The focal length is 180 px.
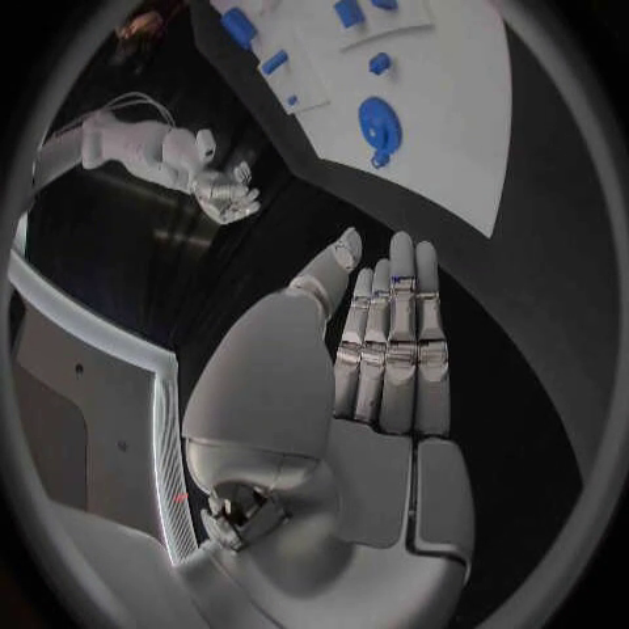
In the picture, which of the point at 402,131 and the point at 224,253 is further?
the point at 224,253

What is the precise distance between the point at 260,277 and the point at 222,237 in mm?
580

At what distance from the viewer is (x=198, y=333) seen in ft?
4.26

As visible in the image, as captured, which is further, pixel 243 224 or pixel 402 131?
pixel 243 224

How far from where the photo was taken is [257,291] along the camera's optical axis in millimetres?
913

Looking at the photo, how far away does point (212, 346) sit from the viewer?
1.08 metres

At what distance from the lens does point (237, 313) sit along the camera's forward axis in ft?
3.19

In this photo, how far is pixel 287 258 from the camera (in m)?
0.83

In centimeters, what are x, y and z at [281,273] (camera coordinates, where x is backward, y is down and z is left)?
(-83.4, -16.2, 17.3)

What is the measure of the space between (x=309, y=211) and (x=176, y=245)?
1031 mm

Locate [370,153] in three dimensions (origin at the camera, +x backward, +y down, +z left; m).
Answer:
(-0.232, -0.204, -0.083)

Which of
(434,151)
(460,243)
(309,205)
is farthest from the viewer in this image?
(309,205)

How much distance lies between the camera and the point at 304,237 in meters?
0.80

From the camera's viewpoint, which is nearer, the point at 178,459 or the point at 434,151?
the point at 434,151

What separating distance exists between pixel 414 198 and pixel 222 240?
1353mm

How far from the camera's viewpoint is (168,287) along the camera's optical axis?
123.1cm

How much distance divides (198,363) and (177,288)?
1.894 feet

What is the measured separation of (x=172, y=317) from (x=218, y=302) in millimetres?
754

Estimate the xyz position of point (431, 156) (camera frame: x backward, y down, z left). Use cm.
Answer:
(-13.7, -13.3, -11.9)

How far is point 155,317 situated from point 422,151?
2.08 m

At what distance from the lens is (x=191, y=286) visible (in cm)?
132.4

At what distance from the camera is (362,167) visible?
10.61 inches

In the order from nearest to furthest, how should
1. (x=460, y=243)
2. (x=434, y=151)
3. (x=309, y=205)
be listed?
(x=434, y=151), (x=460, y=243), (x=309, y=205)
